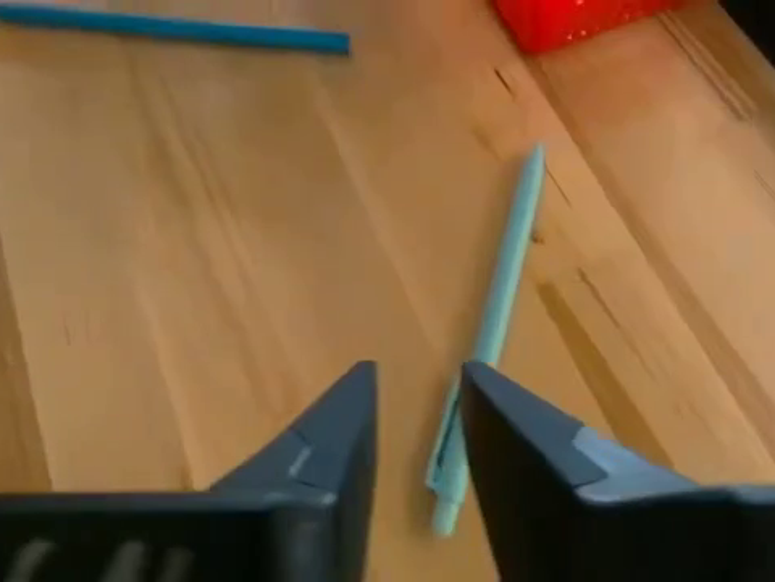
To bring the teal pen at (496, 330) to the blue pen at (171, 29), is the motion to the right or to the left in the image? left
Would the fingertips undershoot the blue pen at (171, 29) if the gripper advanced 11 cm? Yes.
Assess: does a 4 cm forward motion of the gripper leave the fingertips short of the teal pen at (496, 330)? Yes.
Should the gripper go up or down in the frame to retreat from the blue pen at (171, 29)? down
